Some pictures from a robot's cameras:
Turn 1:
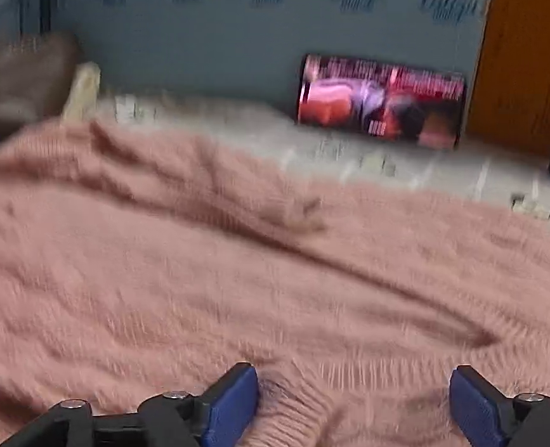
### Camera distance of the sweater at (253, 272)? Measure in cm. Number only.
22.3

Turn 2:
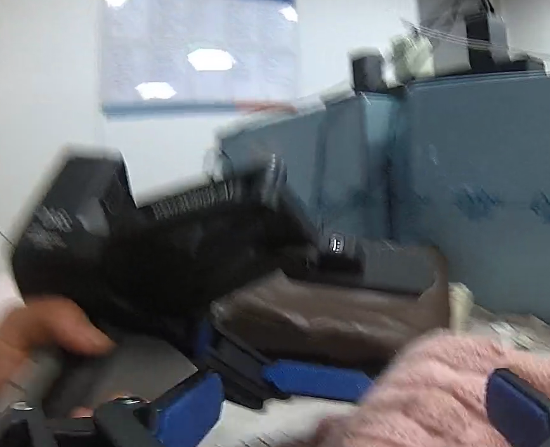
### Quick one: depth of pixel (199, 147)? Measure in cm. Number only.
246.2

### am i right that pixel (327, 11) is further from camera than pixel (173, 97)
Yep

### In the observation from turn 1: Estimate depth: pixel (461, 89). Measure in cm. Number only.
42.7

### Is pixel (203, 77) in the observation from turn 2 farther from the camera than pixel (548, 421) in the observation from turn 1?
Yep

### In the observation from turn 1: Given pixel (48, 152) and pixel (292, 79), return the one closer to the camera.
pixel (48, 152)

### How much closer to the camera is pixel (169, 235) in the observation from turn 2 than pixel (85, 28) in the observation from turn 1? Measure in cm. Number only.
31.8

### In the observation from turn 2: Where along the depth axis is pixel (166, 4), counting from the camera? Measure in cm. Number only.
229.2

